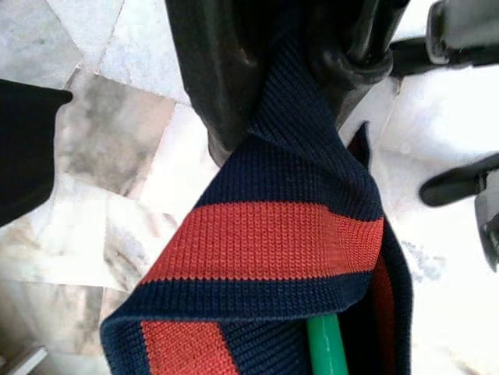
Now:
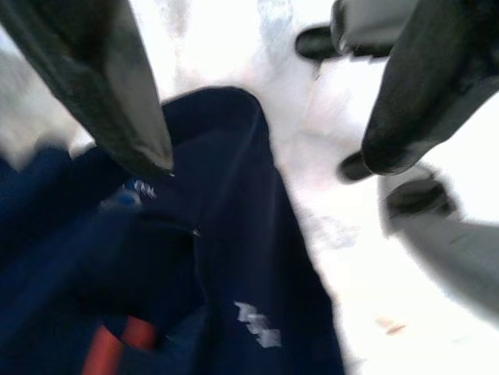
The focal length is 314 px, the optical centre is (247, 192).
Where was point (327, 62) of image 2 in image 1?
[411, 75]
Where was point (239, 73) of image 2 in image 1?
hidden
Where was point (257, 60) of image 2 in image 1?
hidden
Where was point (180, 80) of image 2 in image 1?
hidden
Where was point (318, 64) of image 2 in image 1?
[400, 78]
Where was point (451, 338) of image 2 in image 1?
out of view
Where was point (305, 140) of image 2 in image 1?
[383, 158]
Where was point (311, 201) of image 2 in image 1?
hidden
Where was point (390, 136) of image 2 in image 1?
on the gripper
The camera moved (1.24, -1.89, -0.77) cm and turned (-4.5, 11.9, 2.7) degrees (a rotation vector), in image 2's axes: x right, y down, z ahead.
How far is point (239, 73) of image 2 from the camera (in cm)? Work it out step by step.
In image 1: hidden, so can't triangulate
Depth by eye ≈ 69.6 cm
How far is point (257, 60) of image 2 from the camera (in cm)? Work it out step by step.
In image 1: hidden, so can't triangulate
Depth by eye ≈ 68.1 cm
